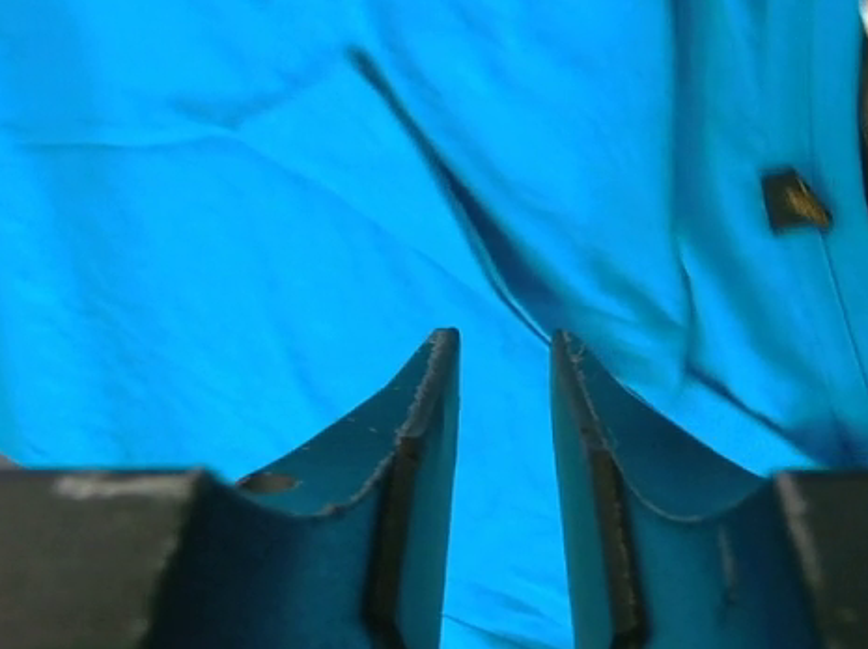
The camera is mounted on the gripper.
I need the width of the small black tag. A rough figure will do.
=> 13 millimeters.
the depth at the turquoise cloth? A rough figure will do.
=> 228 millimeters.
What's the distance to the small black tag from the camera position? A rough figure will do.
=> 188 millimeters.
